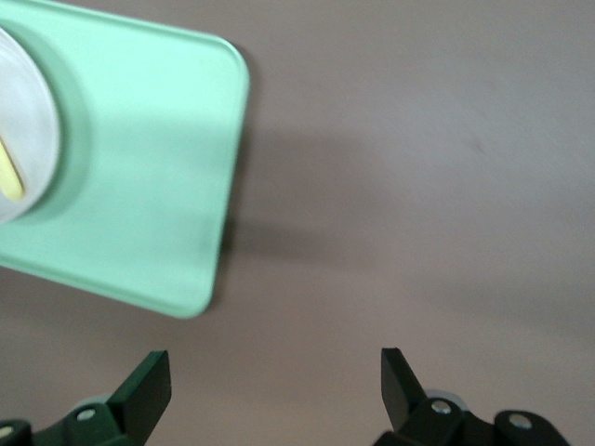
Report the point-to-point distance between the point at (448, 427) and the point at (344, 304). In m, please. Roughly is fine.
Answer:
~0.25 m
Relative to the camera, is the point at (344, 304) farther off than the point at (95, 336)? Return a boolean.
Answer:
False
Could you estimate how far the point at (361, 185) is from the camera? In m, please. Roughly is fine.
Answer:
~0.32 m
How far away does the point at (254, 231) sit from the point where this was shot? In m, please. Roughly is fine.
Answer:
~0.34 m
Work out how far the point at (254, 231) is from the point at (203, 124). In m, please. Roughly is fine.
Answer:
~0.11 m
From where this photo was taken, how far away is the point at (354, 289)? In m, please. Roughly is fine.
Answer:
~0.34 m
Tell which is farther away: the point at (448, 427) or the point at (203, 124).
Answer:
The point at (203, 124)
